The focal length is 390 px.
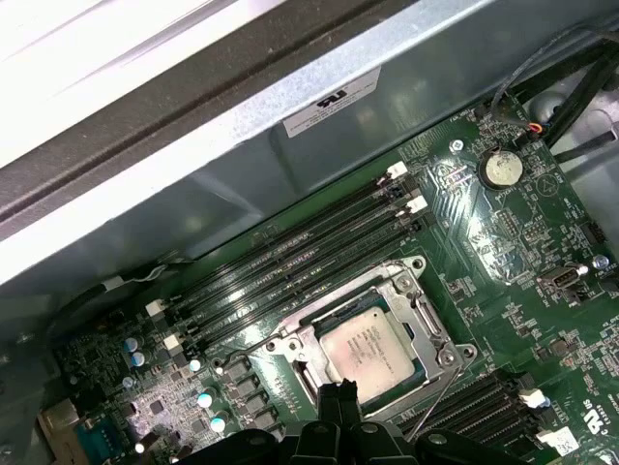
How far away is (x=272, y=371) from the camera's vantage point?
21.5 cm

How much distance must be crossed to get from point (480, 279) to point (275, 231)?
11.7 cm

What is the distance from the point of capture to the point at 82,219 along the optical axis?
71 mm

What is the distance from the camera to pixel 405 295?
0.689 feet

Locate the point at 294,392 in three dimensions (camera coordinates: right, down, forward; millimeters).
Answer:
(-8, 86, 214)

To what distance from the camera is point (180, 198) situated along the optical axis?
121mm

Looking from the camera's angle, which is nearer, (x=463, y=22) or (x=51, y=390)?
(x=463, y=22)

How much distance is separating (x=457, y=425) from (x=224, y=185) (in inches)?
7.01

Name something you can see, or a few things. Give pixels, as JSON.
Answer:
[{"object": "thin wire lever", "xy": [429, 410]}]

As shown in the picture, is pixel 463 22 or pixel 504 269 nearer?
pixel 463 22

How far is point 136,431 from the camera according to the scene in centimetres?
21.7

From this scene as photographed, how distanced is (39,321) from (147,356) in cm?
6.7

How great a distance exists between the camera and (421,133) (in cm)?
21.7

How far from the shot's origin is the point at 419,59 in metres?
0.112

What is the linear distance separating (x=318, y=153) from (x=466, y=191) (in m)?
0.104

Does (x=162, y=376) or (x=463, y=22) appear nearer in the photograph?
(x=463, y=22)

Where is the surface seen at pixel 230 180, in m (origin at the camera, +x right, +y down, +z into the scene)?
(-0.025, -0.019, 0.126)

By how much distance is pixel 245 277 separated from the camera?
216 mm
